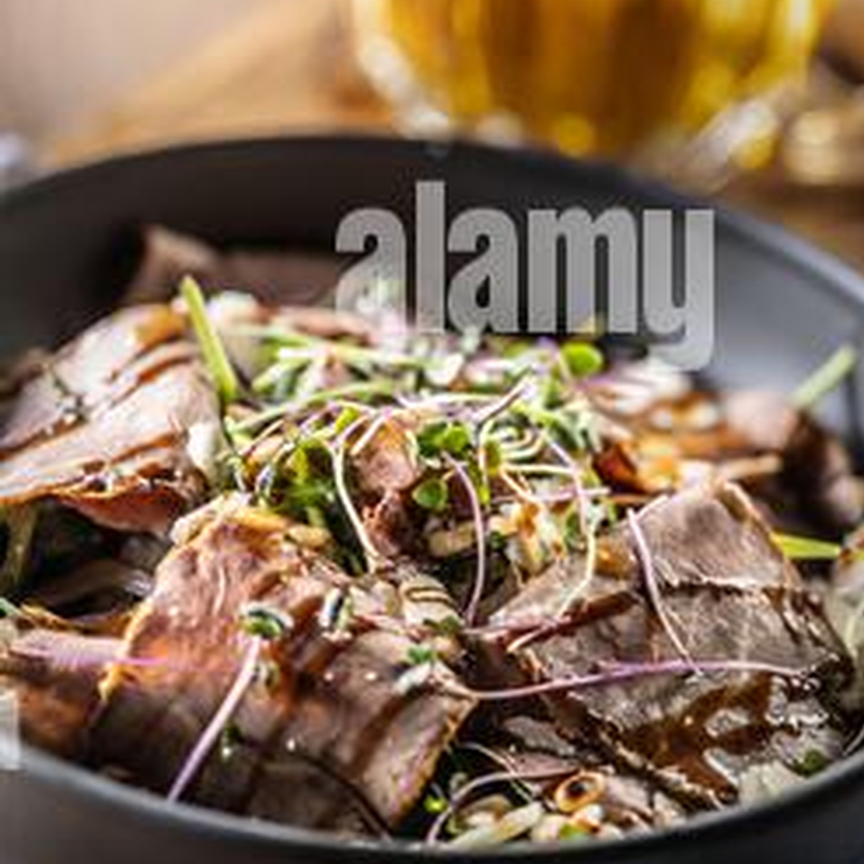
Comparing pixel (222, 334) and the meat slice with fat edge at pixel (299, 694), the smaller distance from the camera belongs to the meat slice with fat edge at pixel (299, 694).
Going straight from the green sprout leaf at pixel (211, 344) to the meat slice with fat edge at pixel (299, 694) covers 11cm.
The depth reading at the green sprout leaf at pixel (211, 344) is 79cm.
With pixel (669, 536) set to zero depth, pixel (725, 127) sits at 25cm.
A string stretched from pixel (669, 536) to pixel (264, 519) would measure 8cm.
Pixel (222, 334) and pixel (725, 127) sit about 23cm from each other.
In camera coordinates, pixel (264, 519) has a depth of 72cm.
